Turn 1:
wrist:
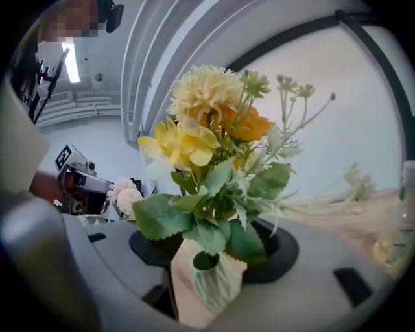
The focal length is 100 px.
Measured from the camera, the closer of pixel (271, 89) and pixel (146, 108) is pixel (271, 89).
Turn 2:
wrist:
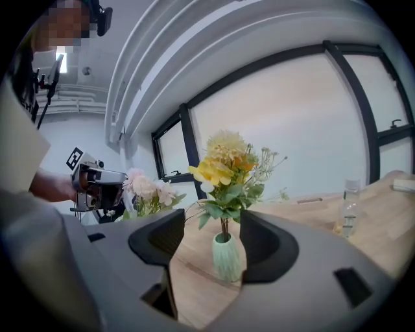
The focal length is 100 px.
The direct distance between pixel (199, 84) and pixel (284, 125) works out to 0.88 meters.
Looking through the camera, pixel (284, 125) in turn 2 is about 0.62 meters away.
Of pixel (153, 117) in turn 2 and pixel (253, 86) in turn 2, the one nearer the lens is pixel (253, 86) in turn 2.
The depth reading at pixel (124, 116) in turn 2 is 1.14 meters.
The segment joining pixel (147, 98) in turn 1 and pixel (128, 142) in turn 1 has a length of 1.49 meters.
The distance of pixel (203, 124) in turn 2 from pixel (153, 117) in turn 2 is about 0.79 meters.
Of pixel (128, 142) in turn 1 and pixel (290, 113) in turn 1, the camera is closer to pixel (290, 113) in turn 1.
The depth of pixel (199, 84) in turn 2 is 0.84 meters.
